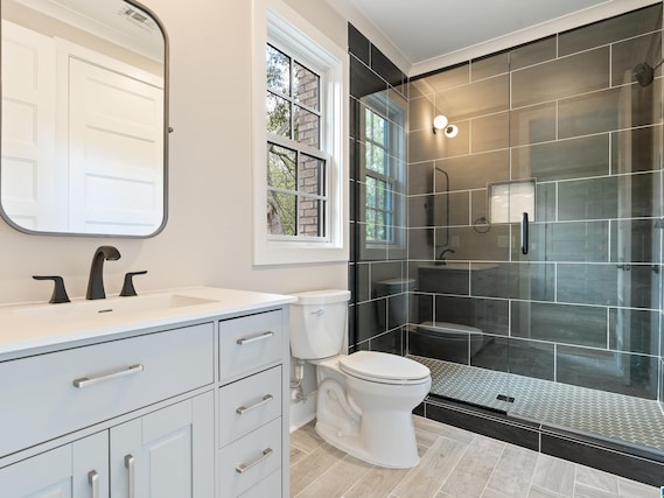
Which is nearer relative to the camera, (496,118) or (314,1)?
(314,1)

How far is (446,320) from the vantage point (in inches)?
122

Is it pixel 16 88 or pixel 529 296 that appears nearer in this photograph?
pixel 16 88

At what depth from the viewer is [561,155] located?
269 centimetres

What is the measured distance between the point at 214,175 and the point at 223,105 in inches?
12.9

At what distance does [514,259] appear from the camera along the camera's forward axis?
112 inches

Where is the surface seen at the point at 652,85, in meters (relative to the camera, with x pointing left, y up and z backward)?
(-2.01, 1.03, -2.37)

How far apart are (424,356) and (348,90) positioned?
219 cm

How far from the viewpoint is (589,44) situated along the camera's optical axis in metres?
2.53

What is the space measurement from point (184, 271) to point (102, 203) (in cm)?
40

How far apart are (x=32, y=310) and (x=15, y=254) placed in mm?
207

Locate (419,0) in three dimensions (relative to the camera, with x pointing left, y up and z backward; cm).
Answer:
(-55, 156, -232)

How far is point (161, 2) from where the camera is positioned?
4.52 ft

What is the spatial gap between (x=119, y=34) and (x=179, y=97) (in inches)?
10.8

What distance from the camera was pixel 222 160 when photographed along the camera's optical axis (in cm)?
163

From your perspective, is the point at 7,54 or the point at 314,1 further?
the point at 314,1

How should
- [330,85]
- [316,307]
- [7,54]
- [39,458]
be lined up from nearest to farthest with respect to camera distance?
[39,458] → [7,54] → [316,307] → [330,85]

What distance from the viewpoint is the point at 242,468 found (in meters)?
1.08

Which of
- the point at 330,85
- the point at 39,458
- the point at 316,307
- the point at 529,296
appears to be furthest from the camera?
the point at 529,296

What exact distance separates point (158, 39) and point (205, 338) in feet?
3.78

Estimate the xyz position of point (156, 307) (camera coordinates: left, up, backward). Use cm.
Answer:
(61, -20, -124)

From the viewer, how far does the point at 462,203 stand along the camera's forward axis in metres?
3.03

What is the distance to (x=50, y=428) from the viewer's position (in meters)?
0.69
